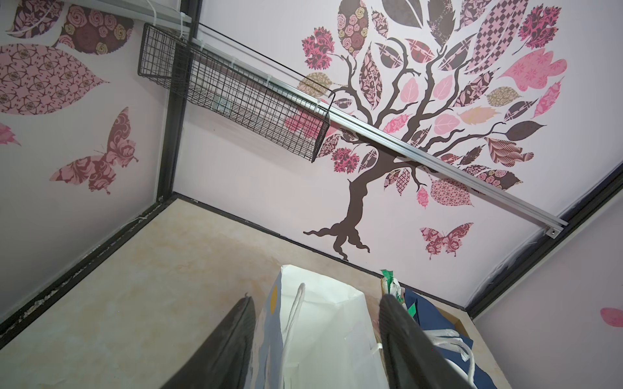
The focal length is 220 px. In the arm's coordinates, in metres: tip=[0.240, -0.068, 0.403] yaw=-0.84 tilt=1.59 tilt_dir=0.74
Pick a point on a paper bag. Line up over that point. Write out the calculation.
Paper bag: at (323, 323)
Where the gripper would land: below the picture
Error right in the picture ≈ 0.105 m
Error up in the picture ≈ 0.145 m
Picture right, in the arm's axes = (cos(yaw), sin(yaw)) = (cos(-0.84), sin(-0.84)) = (0.667, -0.745)
Picture up, in the arm's axes = (-sin(yaw), cos(yaw)) = (0.745, 0.667)
Move = error right × picture right + error up × picture up = 0.105 × (0.667, -0.745) + 0.145 × (0.745, 0.667) = (0.178, 0.018) m
New position = tip + move = (0.240, -0.068) + (0.178, 0.018) = (0.418, -0.050) m
Distance to move = √(0.178² + 0.018²) = 0.179 m
Already lined up (within 0.02 m)? 0.179 ≥ 0.02, so no
